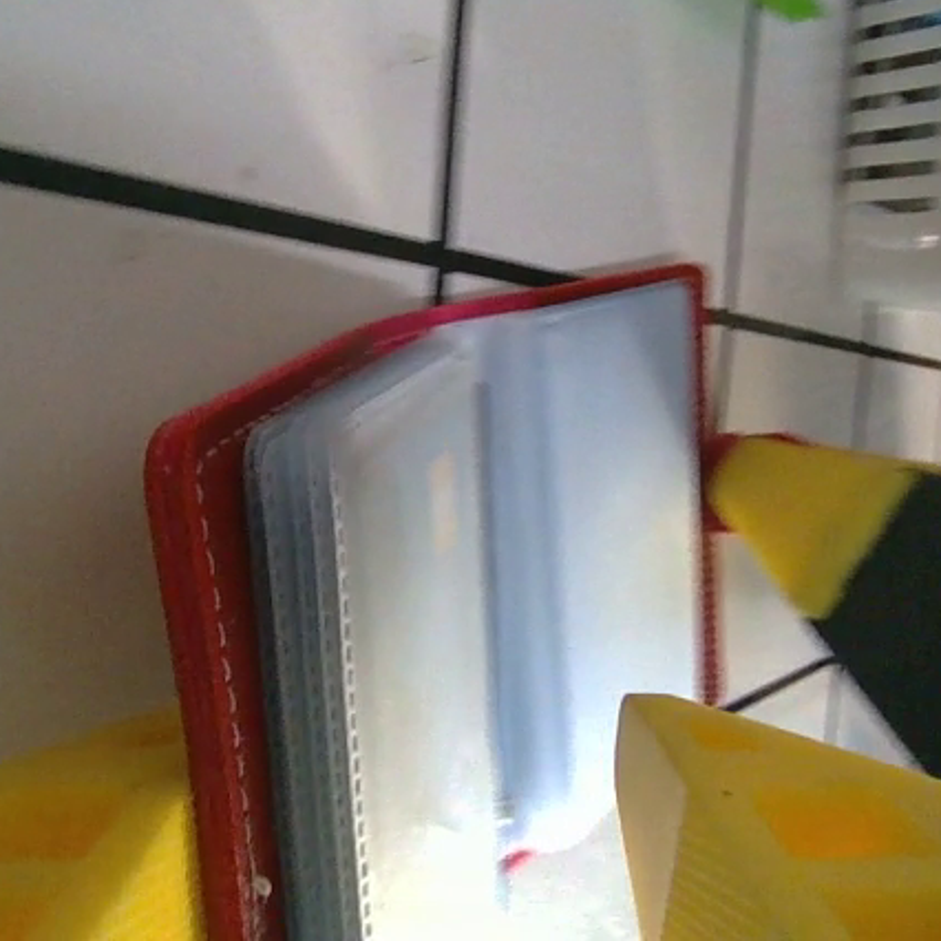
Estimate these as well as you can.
To get my fingers lined up with the red card holder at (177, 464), which way and how far do I move sideways? (in cm) Just the number. Count left as positive.
+2.3
camera image wise should i go up or down to be aiming at the red card holder
up
